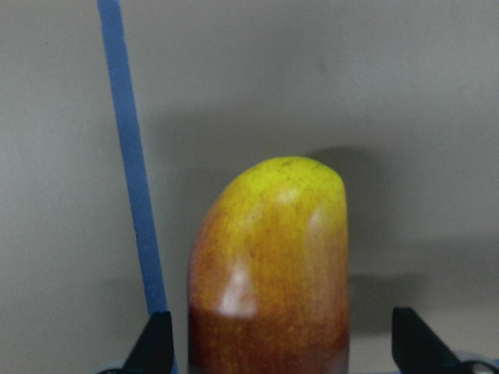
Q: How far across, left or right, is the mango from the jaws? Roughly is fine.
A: left by 6 millimeters
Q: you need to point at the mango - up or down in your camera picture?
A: up
